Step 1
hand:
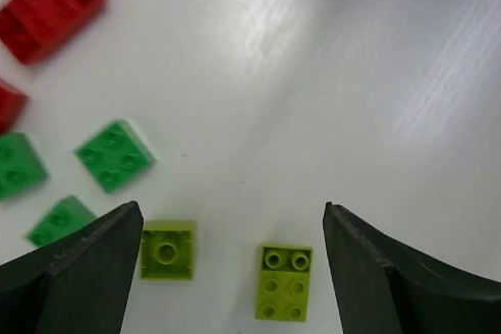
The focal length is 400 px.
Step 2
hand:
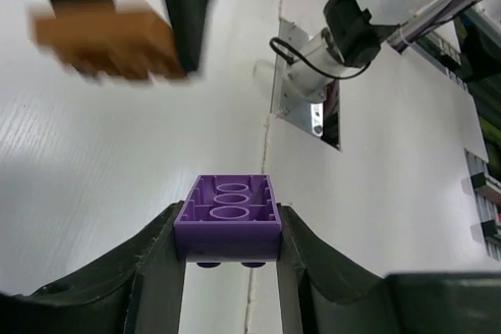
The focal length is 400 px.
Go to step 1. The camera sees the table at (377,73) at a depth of 24.6 centimetres.
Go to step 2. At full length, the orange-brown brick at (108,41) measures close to 3.7 centimetres.
